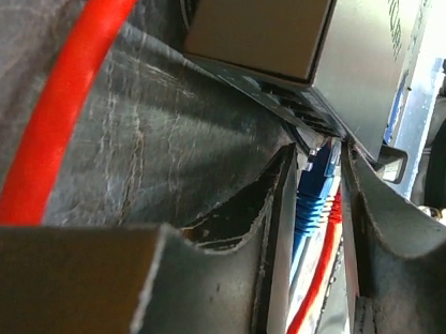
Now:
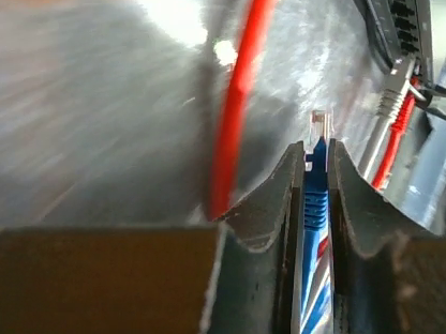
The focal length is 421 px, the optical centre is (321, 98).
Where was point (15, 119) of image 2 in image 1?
out of view
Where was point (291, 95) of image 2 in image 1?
hidden
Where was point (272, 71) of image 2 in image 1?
hidden
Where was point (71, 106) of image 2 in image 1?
out of view
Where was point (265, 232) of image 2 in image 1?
on the gripper
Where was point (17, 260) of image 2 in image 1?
on the gripper
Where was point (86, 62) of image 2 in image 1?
out of view
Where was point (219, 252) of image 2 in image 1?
on the gripper
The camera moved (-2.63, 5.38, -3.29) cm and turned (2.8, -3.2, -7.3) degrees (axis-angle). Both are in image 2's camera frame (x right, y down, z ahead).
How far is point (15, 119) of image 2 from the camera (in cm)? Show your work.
In image 1: out of view, so can't triangulate
Depth ≈ 6.6 cm
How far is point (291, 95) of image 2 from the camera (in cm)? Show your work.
In image 1: hidden, so can't triangulate
Depth ≈ 15.0 cm
